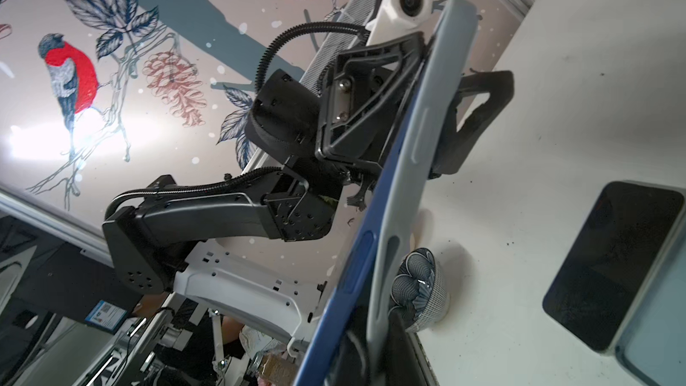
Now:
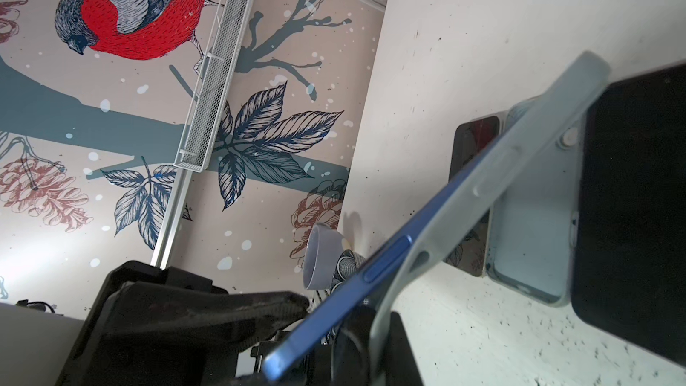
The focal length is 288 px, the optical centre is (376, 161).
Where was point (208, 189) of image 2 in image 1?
hidden
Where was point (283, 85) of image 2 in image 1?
hidden
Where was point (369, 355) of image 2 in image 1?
on the gripper
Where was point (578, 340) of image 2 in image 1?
out of view
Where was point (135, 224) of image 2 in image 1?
[234, 140]
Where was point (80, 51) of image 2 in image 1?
out of view
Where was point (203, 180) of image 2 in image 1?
hidden
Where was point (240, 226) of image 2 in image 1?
hidden
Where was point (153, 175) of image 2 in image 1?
hidden
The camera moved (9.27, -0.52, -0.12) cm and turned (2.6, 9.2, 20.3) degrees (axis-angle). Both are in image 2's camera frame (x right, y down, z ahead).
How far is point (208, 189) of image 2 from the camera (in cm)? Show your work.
Same point in image 1: hidden, so can't triangulate
Depth by eye ≈ 68.6 cm
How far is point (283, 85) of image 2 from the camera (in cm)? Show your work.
Same point in image 1: hidden, so can't triangulate
Depth by eye ≈ 74.4 cm
